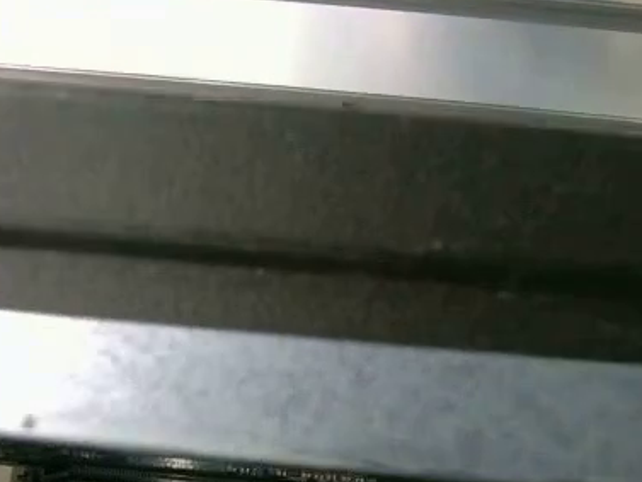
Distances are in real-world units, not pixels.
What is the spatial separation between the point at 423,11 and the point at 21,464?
18.1cm

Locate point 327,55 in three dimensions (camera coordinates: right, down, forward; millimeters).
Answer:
(3, -60, 228)

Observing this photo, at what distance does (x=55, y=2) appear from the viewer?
23.8 centimetres

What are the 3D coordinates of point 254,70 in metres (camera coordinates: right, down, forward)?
(-0.021, -0.055, 0.228)

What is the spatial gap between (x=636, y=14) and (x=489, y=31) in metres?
0.050

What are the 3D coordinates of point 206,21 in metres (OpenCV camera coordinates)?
(-0.037, -0.072, 0.233)

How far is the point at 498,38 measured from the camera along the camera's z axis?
0.225 meters

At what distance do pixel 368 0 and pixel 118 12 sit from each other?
83 mm

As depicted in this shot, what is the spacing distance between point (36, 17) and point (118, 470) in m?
0.152

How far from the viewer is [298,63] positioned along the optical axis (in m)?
0.227

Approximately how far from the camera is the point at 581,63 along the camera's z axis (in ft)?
0.726

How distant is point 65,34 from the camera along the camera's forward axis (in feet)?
0.769

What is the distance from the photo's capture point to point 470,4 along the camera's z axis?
0.228 meters

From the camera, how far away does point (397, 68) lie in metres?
0.225

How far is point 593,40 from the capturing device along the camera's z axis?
22.3cm

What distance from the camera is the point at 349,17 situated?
230 mm
